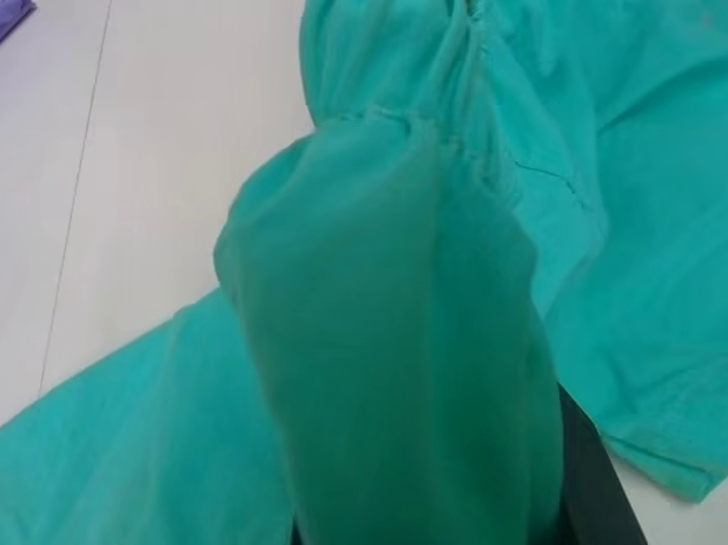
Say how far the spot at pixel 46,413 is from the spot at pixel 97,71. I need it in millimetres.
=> 238 mm or so.
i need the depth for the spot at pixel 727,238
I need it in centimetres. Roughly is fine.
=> Roughly 20 cm from the viewpoint.
